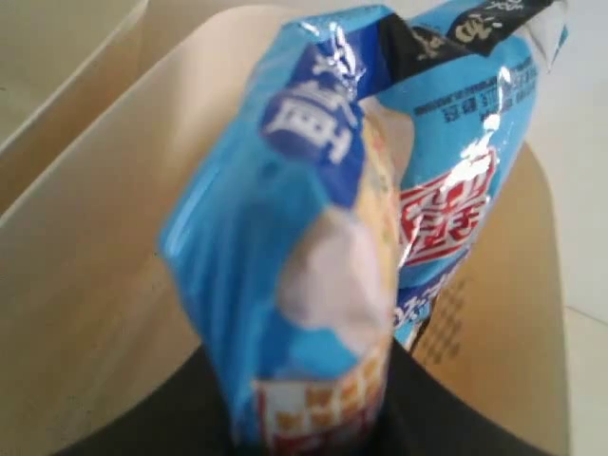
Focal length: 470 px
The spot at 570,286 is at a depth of 0.372 m.
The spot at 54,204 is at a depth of 0.149 m.
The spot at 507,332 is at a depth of 0.188 m.
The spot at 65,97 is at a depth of 0.162 m.
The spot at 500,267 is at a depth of 0.211 m.
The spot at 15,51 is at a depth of 0.303 m.
